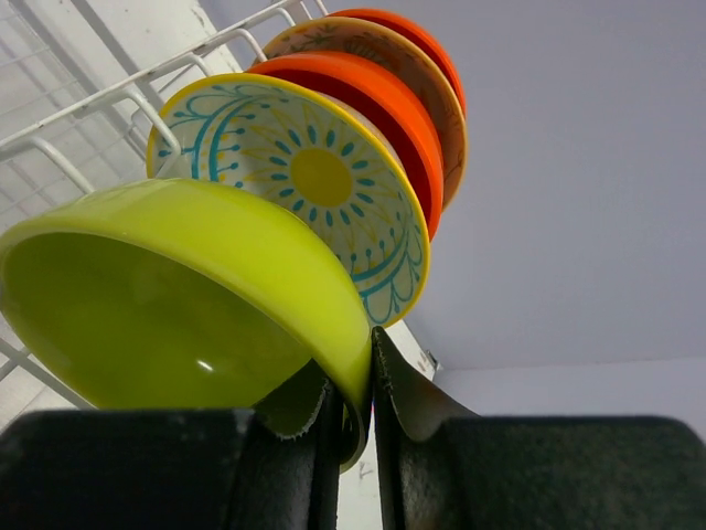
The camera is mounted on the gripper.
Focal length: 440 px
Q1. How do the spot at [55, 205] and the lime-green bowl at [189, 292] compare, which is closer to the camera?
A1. The lime-green bowl at [189, 292].

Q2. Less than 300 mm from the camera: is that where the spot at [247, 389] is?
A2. Yes.

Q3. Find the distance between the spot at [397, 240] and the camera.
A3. Roughly 180 mm.

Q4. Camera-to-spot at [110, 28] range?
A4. Roughly 420 mm.

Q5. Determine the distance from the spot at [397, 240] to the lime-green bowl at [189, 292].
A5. Roughly 85 mm.

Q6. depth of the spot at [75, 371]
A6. Roughly 146 mm.

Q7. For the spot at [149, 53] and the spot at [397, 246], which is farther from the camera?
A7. The spot at [149, 53].

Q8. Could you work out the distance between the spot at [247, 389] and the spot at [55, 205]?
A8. Roughly 294 mm.

